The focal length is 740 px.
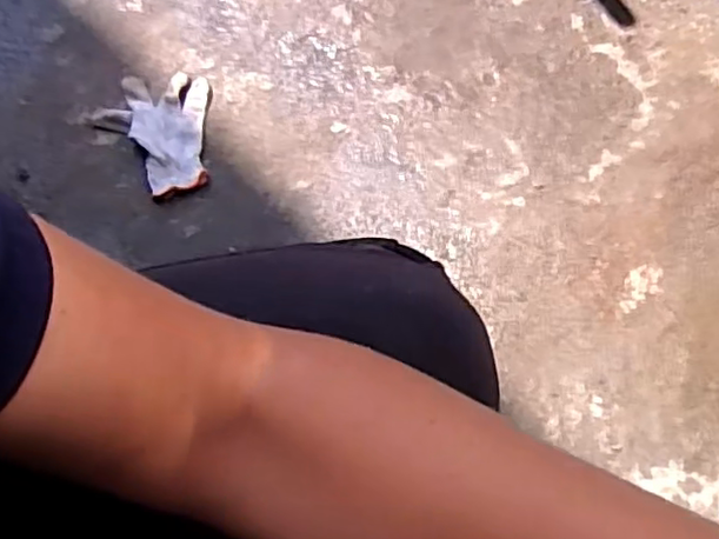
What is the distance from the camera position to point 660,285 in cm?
77.2

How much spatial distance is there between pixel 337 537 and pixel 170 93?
0.709 meters

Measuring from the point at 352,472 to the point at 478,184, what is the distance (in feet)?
1.948

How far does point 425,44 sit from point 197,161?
317mm

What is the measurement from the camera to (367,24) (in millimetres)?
927

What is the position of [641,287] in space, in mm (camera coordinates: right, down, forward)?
(297, 19, 771)

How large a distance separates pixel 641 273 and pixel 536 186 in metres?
0.148

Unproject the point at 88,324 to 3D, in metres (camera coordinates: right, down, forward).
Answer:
(-0.090, 0.018, 0.245)

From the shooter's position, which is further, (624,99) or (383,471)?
(624,99)

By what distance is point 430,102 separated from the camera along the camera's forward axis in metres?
0.869

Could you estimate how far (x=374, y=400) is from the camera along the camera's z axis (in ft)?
0.943

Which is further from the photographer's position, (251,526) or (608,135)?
(608,135)

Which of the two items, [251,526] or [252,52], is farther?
[252,52]

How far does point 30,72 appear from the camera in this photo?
3.027 ft

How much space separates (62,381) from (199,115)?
26.65 inches

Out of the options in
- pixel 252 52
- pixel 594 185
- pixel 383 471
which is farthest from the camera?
pixel 252 52

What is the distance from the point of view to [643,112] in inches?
33.71

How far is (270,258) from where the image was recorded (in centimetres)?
42.1

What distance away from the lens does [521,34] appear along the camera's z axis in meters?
0.910

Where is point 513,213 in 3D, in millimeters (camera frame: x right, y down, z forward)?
(171, -62, 814)

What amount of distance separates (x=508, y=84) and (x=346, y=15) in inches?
8.80

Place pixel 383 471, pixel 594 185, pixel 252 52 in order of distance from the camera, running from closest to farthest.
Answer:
pixel 383 471 → pixel 594 185 → pixel 252 52

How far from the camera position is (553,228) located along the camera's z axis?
80.6cm
